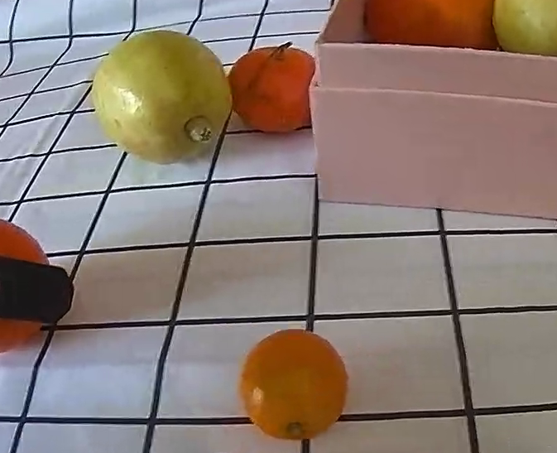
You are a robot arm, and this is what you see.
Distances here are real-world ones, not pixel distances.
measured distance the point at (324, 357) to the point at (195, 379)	2 inches
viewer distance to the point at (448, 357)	7 inches
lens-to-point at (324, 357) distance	6 inches
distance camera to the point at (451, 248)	9 inches
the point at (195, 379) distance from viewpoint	8 inches
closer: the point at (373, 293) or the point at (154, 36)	The point at (373, 293)
